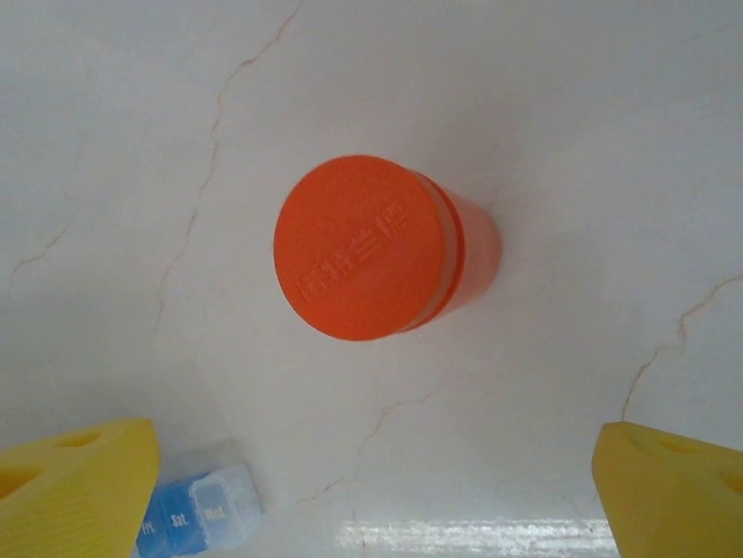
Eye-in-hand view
(1) Suppose the robot picks up the upright orange bottle at pixel (366,250), then the strip at pixel (197,512). Which way does its hand move between the picks, right or left?
Solution: left
(2) A robot reported the strip at pixel (197,512) as the less distant object compared with the upright orange bottle at pixel (366,250). Was that report accurate?
Solution: no
(3) If the upright orange bottle at pixel (366,250) and the strip at pixel (197,512) exchange spots in this image, where does the strip at pixel (197,512) sit relative to the upright orange bottle at pixel (366,250), right or left?
Solution: right
(4) In a camera frame with z pointing forward, is the z-offset from the upright orange bottle at pixel (366,250) to the strip at pixel (197,512) positive or negative?
Solution: positive
